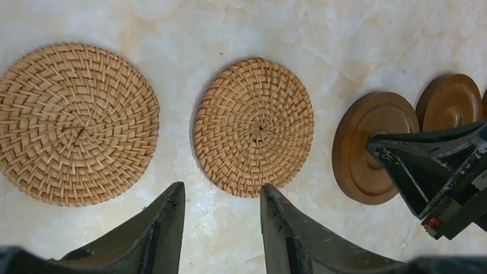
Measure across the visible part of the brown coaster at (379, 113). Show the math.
Real size ≈ 10.7 cm
Edges: (354, 199), (390, 92)
Size in pixels = √((390 − 354)² + (199 − 92)²) = 113 px
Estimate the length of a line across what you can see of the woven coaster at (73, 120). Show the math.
Real size ≈ 9.8 cm
Edges: (72, 44), (72, 205)
Size in pixels = 205 − 44 = 161 px
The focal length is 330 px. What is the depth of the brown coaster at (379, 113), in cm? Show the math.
Depth = focal length × real size ÷ size in pixels = 330 × 10.7 ÷ 113 = 31.2 cm
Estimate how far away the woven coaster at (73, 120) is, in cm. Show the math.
Depth = focal length × real size ÷ size in pixels = 330 × 9.8 ÷ 161 = 20.1 cm
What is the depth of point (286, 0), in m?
0.255
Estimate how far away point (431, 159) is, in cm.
23.5
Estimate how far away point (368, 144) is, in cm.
30.2
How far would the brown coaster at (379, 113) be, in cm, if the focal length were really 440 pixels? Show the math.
Depth = focal length × real size ÷ size in pixels = 440 × 10.7 ÷ 113 = 41.7 cm
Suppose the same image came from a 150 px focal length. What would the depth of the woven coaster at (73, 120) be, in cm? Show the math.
Depth = focal length × real size ÷ size in pixels = 150 × 9.8 ÷ 161 = 9.1 cm
